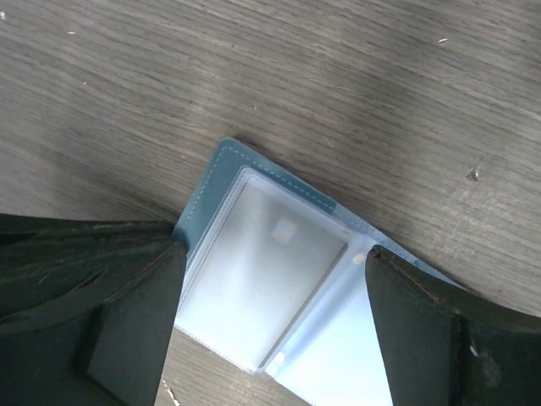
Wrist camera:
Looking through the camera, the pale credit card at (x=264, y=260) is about 170 millimeters away.
